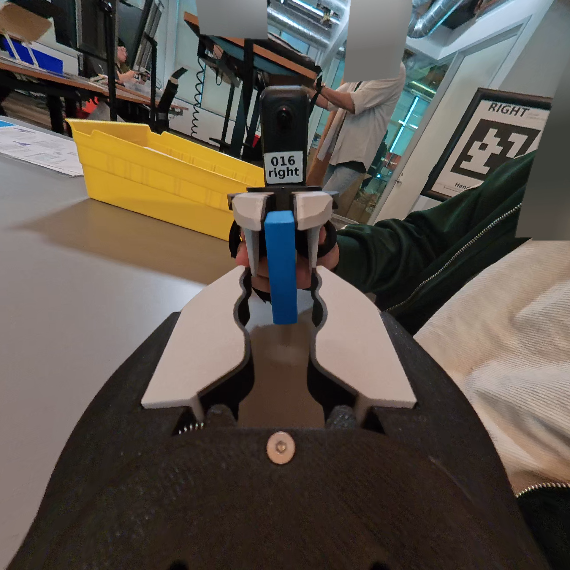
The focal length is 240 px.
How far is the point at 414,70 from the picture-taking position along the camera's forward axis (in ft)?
12.175

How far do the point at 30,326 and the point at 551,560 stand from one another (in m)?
0.385

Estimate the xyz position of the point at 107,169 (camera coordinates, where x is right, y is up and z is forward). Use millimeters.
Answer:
(-254, 165, 341)

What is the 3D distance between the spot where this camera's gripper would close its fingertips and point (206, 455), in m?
0.106

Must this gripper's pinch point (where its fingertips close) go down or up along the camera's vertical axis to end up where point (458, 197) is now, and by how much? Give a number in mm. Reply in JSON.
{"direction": "up", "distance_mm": 122}

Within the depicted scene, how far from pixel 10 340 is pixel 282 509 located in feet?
0.747

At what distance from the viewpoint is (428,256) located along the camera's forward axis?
1.206ft

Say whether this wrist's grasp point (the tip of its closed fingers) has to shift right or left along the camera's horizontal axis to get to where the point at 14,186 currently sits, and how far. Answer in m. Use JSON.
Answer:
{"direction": "left", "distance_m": 0.370}

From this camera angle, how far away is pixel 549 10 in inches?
75.73

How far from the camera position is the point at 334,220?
13.626ft

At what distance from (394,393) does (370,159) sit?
2183mm

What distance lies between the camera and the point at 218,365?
0.236ft

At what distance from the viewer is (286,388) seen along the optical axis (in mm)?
209

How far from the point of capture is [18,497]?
112 mm

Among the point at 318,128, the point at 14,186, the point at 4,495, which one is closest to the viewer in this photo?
the point at 4,495

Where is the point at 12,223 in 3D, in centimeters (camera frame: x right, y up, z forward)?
(-30.3, 6.9, 26.6)

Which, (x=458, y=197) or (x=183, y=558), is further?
(x=458, y=197)

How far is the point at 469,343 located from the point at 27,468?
0.344m

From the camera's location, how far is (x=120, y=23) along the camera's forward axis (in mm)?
4041

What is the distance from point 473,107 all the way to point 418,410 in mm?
1012

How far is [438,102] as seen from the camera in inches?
121.56

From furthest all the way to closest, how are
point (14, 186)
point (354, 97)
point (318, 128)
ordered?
point (318, 128) → point (354, 97) → point (14, 186)

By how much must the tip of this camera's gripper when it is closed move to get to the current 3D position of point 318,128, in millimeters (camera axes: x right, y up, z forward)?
(623, 2911, 4306)

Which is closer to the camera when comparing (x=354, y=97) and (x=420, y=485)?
(x=420, y=485)

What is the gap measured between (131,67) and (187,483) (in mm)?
1714

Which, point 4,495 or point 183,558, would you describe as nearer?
point 183,558

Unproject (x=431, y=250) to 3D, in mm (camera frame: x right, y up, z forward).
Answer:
(224, 53, 366)
